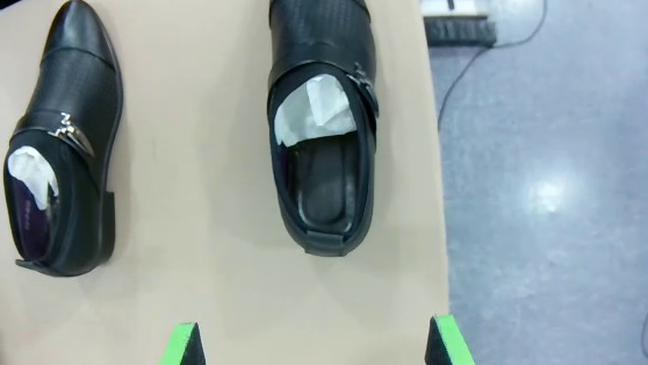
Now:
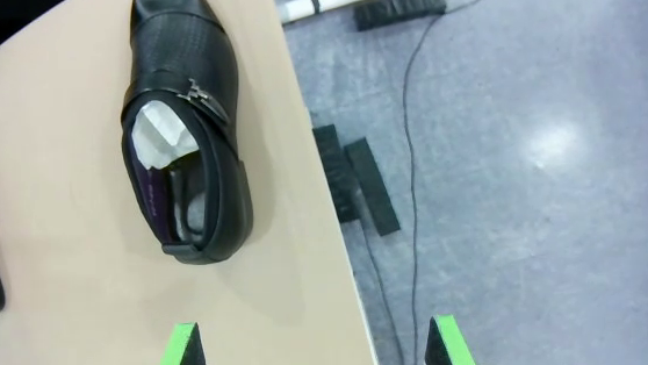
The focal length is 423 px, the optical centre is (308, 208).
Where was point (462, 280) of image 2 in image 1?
[461, 308]
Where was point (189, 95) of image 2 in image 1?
[357, 78]
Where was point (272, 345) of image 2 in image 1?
[352, 347]
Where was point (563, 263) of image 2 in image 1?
[558, 308]
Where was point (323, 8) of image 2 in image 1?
hidden
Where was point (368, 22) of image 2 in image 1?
hidden
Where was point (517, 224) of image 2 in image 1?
[522, 263]
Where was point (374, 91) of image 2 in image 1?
hidden
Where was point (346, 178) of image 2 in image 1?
hidden
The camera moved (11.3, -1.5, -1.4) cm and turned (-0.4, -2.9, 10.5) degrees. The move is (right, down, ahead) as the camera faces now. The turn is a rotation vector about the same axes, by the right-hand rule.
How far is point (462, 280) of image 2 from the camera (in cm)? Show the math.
Same point in image 1: (461, 308)
Lens distortion: too large to triangulate
Estimated depth ≈ 121.5 cm
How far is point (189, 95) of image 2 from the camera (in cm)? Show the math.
Same point in image 1: (357, 78)
Lens distortion: small
Corrected for the turn = (357, 78) rotated by (0.4, 2.9, -10.5) degrees = (354, 65)
Disparity in x = 354 - 189 = 165 px
Pixels from centre = 354 - 308 = 46 px
Depth = (focal length · move right - pixels from centre · move ahead) / disparity = (423 · 11.3 - 46 · (-1.4)) / 165 = (4779.9 - (-64.4)) / 165 = 4844.3 / 165 = 29.4 cm
